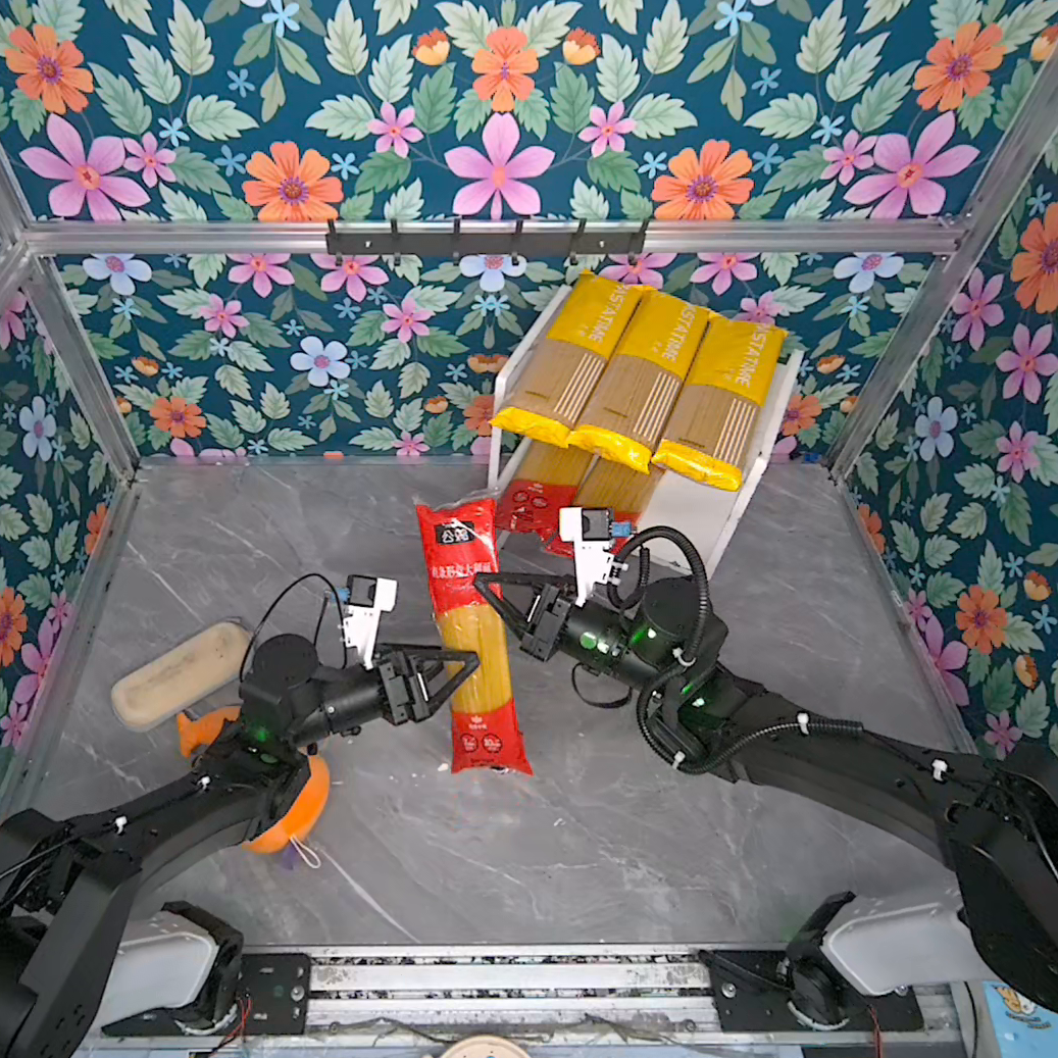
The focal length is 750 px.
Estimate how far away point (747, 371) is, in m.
0.824
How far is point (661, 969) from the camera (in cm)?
77.6
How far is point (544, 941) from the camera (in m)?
0.790
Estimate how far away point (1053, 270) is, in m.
0.835
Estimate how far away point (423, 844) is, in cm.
85.9
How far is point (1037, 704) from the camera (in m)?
0.878
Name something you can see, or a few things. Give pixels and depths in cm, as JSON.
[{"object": "black hook rail", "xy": [582, 241], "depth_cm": 93.6}]
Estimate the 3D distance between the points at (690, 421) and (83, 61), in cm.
75.5
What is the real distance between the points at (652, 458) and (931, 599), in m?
0.589
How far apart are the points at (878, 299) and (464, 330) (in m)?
0.575
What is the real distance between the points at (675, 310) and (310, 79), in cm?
48.8
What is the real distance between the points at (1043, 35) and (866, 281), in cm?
29.7
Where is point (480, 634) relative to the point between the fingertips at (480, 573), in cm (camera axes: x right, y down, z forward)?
0.0, 5.9, -0.1
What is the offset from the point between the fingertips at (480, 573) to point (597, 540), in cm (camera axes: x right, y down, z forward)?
10.5, -3.4, -5.7
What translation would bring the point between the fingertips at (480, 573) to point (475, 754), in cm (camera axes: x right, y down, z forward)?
-0.3, 18.6, 2.4
